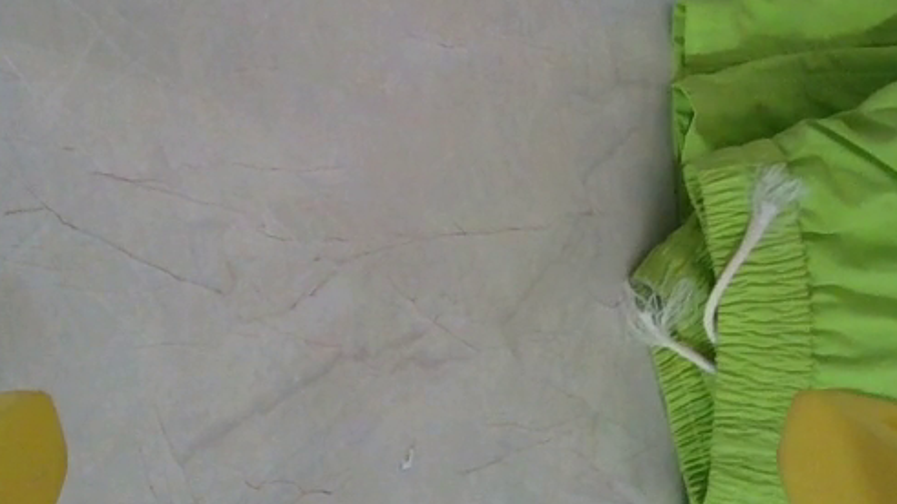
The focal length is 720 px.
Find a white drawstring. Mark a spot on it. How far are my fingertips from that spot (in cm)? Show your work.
Where the fingertips would meet: at (421, 430), depth ≈ 9.3 cm
White drawstring: at (777, 189), depth ≈ 36.3 cm
Forward = object depth − fingertip depth = 36.3 − 9.3 = 27.0 cm
Right of the fingertips ≈ 18.3 cm
Down from the fingertips ≈ -2.0 cm
Straight-line distance = √(forward² + right² + down²) = √(27.0² + 18.3² + (-2.0)²) = 32.7 cm
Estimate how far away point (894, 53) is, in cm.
37.8
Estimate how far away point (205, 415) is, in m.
0.220
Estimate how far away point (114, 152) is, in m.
0.208
